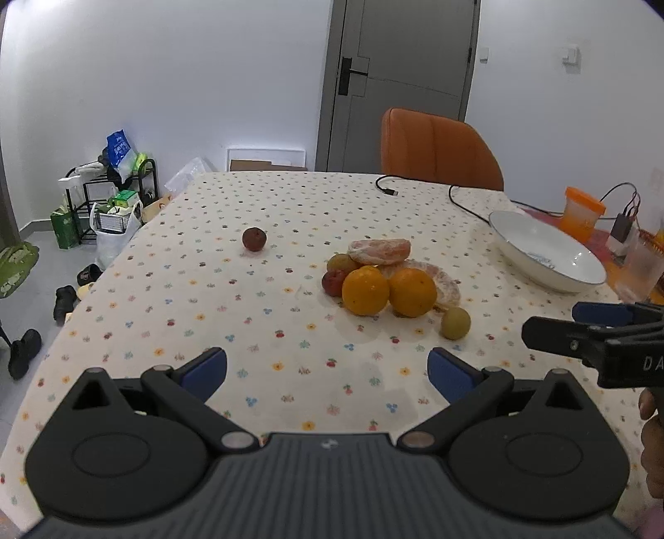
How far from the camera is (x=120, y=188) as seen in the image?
4.975 ft

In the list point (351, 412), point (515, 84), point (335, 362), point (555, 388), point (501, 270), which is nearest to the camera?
point (555, 388)

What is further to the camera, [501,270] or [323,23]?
[323,23]

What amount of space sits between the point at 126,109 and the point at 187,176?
0.671 metres

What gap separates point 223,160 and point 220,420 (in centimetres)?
185.9

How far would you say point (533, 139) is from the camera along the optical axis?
1078 millimetres

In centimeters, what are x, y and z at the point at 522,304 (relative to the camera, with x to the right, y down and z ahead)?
(21.3, 3.1, 29.4)

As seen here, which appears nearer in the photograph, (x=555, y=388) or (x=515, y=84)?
(x=555, y=388)

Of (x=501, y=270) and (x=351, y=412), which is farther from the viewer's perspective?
(x=501, y=270)

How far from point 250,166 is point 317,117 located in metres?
0.477

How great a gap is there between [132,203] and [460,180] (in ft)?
5.090

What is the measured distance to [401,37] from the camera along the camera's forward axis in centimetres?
134.3

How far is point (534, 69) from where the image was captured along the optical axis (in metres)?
0.948

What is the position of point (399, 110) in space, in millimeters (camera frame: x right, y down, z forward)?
(181, -433, 709)

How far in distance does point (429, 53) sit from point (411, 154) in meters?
1.262

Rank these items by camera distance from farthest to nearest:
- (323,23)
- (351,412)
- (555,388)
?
(323,23) > (351,412) > (555,388)

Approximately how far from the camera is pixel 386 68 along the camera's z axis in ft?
4.760

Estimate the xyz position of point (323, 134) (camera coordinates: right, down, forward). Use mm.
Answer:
(-38, -823, 1647)

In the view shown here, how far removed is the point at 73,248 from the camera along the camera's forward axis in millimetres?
1556

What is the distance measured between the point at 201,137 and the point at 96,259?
0.962 metres

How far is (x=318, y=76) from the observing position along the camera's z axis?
1.459m

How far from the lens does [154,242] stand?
0.320 m

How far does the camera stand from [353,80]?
4.861 feet
